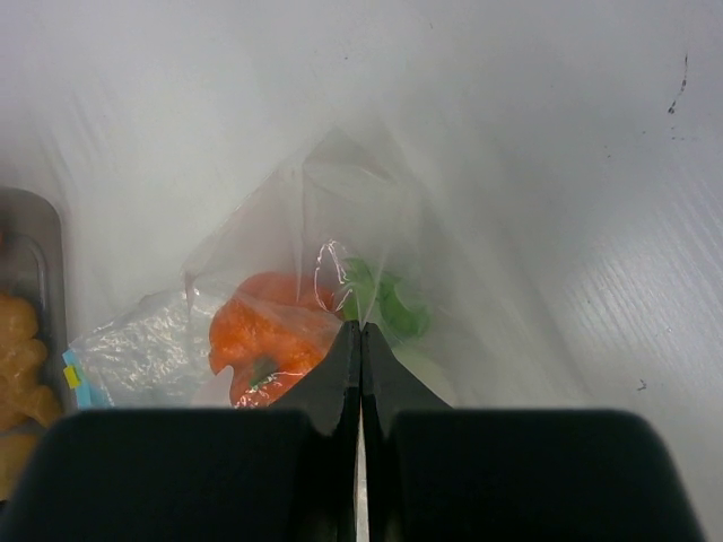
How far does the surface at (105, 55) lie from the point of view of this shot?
0.312 m
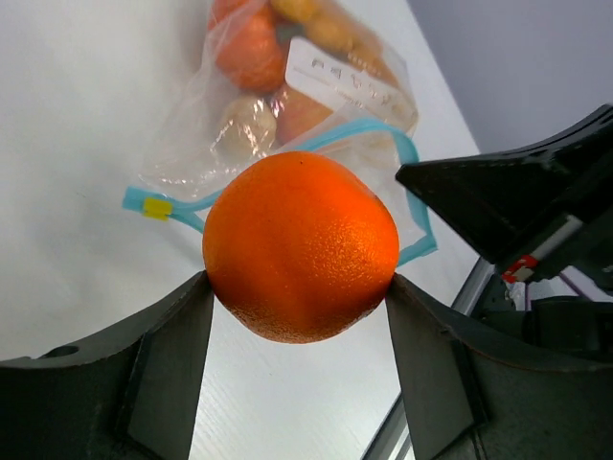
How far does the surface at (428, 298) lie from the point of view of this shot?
0.109 m
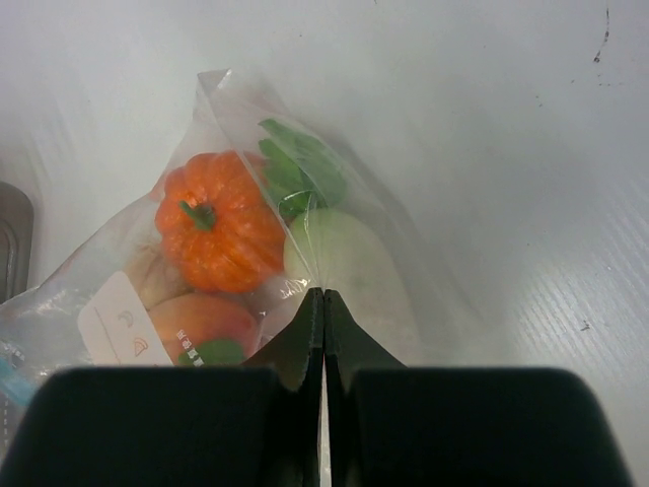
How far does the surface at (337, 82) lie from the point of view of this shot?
0.230 m
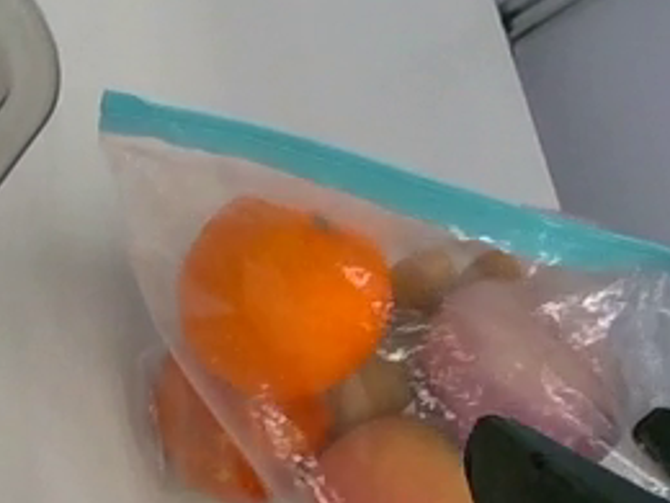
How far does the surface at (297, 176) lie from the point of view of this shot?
0.325 m
